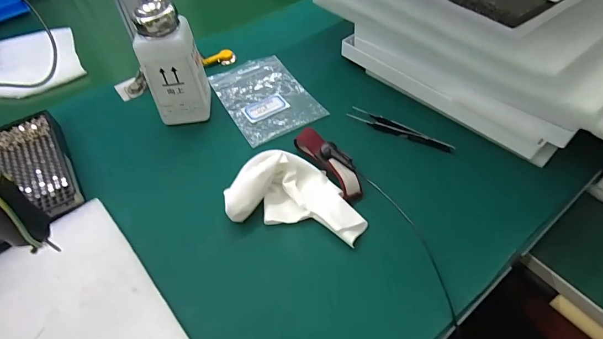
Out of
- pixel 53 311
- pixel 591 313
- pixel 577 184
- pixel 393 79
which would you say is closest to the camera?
pixel 53 311

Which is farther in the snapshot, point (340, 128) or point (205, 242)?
point (340, 128)

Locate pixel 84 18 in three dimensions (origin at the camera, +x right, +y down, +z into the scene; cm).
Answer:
(-42.8, -29.8, 72.1)

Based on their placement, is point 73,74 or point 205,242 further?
point 73,74

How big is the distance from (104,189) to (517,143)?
400 mm

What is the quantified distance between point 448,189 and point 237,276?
0.21m

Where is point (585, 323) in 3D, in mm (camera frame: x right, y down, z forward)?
(247, 135, 319)

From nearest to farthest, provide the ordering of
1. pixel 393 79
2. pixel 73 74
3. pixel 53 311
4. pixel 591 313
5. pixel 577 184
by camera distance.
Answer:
1. pixel 53 311
2. pixel 591 313
3. pixel 577 184
4. pixel 393 79
5. pixel 73 74

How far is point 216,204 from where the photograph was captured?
13.44 inches

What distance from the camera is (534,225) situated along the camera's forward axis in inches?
12.57

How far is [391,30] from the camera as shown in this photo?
15.28 inches

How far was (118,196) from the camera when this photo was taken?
0.34m

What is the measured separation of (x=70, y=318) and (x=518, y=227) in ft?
1.21

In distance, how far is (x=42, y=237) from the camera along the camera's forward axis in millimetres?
251

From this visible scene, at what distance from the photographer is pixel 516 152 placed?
0.36 metres

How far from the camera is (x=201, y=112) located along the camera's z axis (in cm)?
39.7

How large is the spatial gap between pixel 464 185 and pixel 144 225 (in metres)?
0.30

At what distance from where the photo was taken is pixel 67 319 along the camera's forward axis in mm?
271

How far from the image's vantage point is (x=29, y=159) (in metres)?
0.37

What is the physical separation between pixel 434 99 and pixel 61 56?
0.49 m

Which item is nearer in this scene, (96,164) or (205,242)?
(205,242)

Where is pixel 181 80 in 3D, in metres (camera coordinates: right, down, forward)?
(-0.120, -0.089, 0.365)

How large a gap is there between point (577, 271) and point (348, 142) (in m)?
0.24
